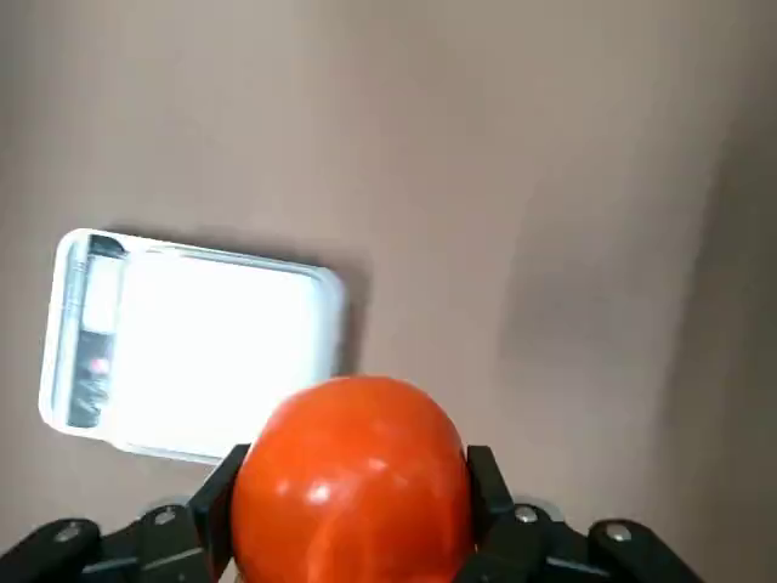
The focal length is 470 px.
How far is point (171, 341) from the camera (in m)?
0.32
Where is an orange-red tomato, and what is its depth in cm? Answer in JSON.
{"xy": [352, 494], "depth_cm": 11.6}
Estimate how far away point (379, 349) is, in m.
0.35
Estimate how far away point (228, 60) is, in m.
0.33
